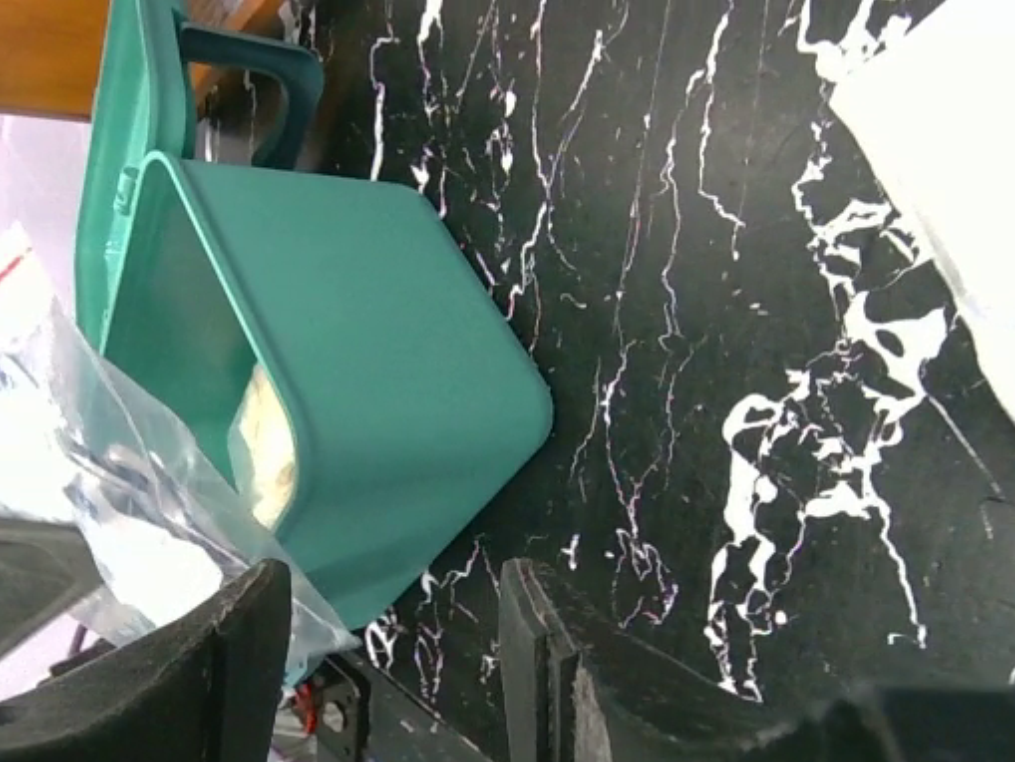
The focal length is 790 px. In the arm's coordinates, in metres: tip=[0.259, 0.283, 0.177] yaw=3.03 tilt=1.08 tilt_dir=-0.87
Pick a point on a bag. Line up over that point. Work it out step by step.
Bag: at (56, 437)
Going straight down, the gripper lands at: (808, 473)
Error right in the picture ≈ -0.069 m
Error up in the picture ≈ 0.020 m
Picture right, in the arm's axes = (cos(yaw), sin(yaw)) = (cos(3.03), sin(3.03)) = (-0.994, 0.111)
Picture up, in the arm's axes = (-sin(yaw), cos(yaw)) = (-0.111, -0.994)
Move = error right × picture right + error up × picture up = -0.069 × (-0.994, 0.111) + 0.020 × (-0.111, -0.994) = (0.066, -0.028) m
Goal = tip + move = (0.259, 0.283) + (0.066, -0.028) = (0.325, 0.255) m
Distance to move = √(0.066² + (-0.028)²) = 0.072 m
Lined up before the move (within 0.02 m)? 0.072 ≥ 0.02, so no
